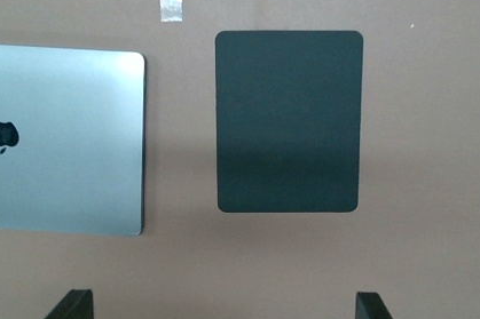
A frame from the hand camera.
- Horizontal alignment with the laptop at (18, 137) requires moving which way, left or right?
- Left.
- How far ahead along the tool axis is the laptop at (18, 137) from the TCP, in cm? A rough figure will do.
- 34 cm.
